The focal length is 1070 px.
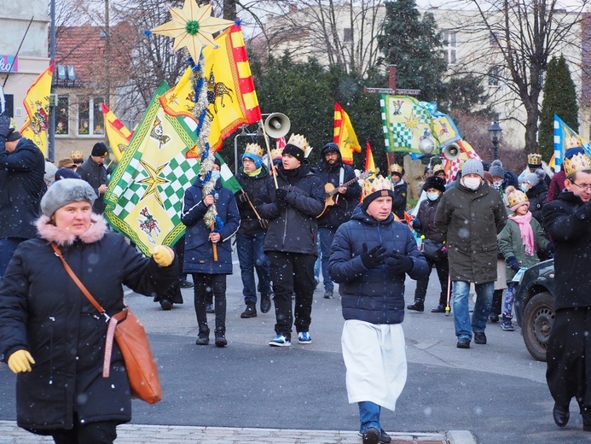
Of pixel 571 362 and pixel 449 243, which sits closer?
pixel 571 362

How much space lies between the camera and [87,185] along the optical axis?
16.5 feet

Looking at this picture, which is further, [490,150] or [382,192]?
[490,150]

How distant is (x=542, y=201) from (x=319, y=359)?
536cm

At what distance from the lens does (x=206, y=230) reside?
10477 mm

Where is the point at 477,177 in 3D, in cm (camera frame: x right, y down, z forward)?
(179, -44, 1052)

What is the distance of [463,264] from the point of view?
10.6m

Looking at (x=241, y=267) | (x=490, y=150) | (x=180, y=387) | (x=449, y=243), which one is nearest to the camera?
(x=180, y=387)

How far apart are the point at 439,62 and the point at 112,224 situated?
36811mm

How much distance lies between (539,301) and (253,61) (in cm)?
2785

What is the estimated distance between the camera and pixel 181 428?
6984mm

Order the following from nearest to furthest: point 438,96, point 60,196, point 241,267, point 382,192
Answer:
point 60,196 → point 382,192 → point 241,267 → point 438,96

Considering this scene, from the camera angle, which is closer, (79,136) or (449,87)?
(449,87)

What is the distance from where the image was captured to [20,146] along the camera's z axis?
374 inches

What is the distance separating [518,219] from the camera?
39.1 feet

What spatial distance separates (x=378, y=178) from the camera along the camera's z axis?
7.11 metres

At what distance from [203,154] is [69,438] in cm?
592

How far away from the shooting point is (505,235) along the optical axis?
1183 centimetres

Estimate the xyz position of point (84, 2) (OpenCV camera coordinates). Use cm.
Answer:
(-801, -828, 4041)

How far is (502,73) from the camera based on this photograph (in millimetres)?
41500

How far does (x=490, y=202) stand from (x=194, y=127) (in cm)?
373

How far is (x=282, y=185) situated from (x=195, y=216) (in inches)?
36.0

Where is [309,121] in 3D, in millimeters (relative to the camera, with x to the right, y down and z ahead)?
(438, -3219, 34281)
